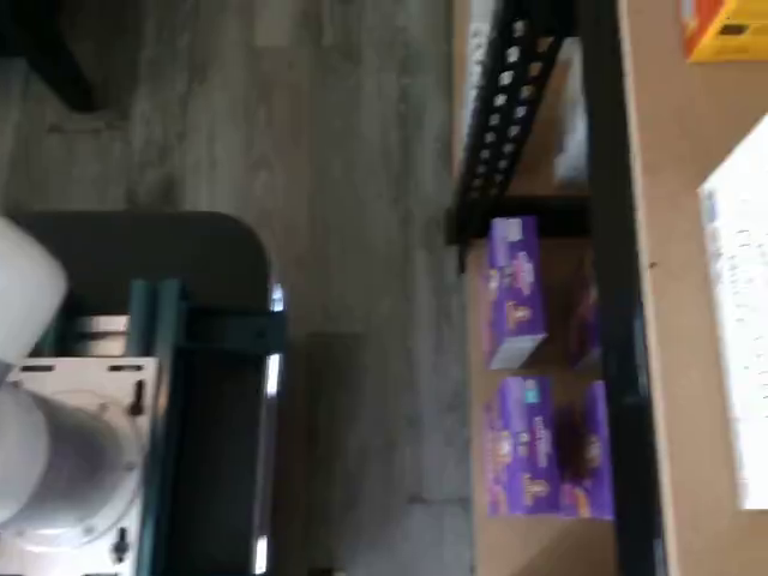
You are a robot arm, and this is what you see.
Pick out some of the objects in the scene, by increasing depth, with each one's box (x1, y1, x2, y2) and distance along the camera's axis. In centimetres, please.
- purple box: [485, 377, 560, 516]; 73.9 cm
- purple box: [487, 216, 546, 370]; 78.5 cm
- purple box: [560, 382, 614, 520]; 78.5 cm
- purple box: [569, 254, 601, 367]; 88.7 cm

